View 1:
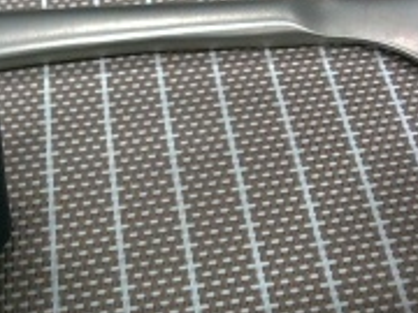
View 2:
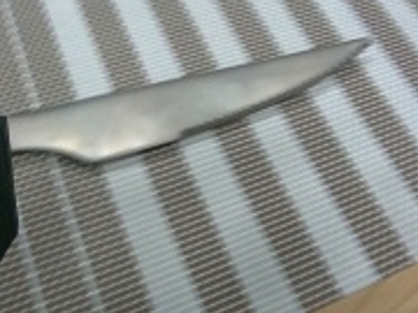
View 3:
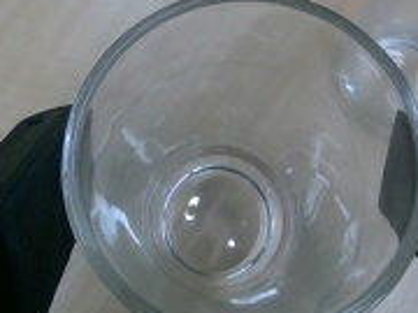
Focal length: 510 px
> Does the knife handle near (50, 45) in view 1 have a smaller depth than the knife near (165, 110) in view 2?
Yes
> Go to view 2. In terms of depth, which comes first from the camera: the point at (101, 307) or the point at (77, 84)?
point at (101, 307)
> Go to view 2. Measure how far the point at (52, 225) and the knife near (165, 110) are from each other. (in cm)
4.5
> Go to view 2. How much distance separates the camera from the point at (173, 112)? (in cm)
14.6
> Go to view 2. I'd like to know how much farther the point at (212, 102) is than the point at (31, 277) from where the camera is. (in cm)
2.4
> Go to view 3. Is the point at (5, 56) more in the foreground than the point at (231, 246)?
No
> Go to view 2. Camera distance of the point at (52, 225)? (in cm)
13.2
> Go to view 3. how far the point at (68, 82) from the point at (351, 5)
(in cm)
14.1
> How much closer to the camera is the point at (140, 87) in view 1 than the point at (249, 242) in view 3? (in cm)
5.8
